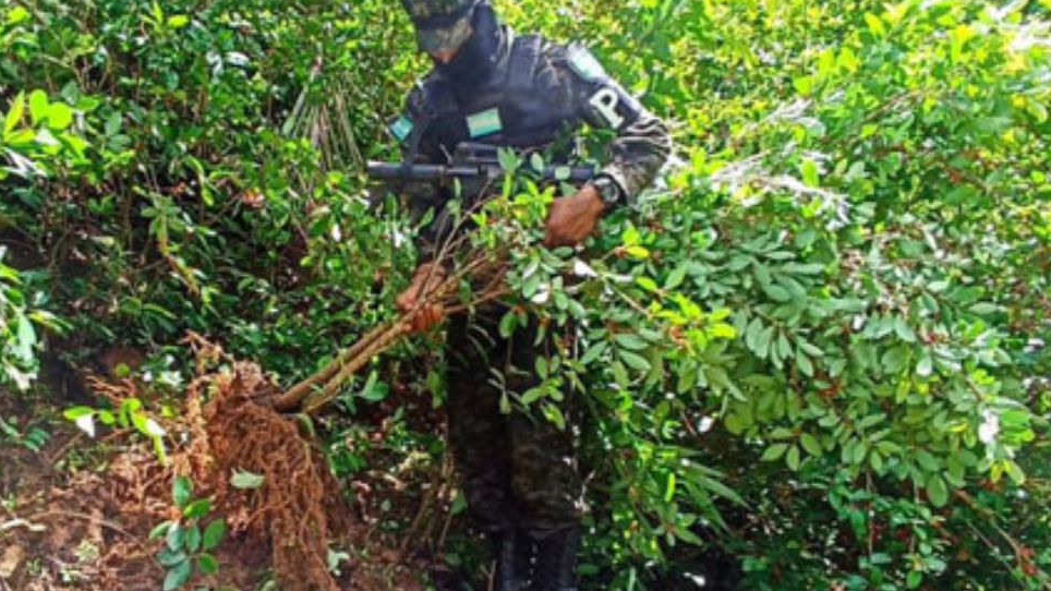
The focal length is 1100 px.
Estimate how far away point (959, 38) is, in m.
2.106
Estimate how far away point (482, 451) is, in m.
2.780
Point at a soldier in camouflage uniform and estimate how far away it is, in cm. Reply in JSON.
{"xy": [518, 118], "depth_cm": 263.2}
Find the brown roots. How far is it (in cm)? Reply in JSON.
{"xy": [280, 513], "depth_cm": 241.8}
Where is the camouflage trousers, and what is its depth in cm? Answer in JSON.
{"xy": [510, 441], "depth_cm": 271.5}
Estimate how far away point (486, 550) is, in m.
2.837
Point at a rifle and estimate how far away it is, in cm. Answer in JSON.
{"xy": [475, 170], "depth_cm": 255.7}
